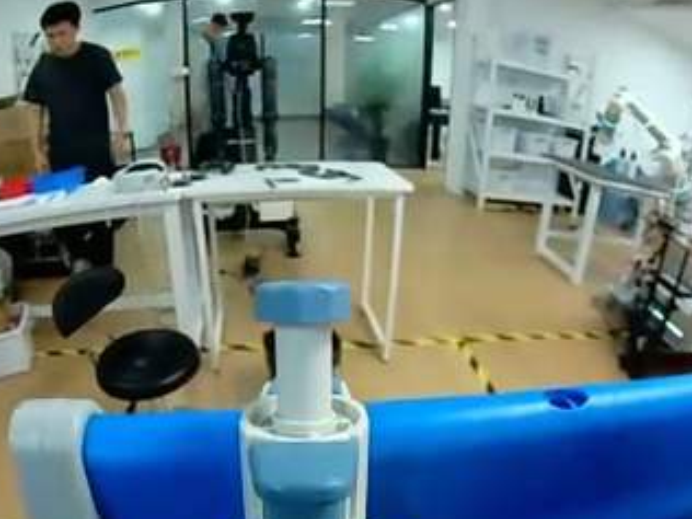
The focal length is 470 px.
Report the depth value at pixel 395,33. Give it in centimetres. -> approximately 518.5cm
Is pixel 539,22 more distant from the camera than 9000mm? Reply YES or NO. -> NO
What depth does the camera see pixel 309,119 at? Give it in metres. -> approximately 5.499m
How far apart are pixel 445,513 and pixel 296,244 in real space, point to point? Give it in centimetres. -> approximately 288.7cm
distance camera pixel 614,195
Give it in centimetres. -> approximately 422.3cm
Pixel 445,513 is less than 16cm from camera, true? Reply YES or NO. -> YES
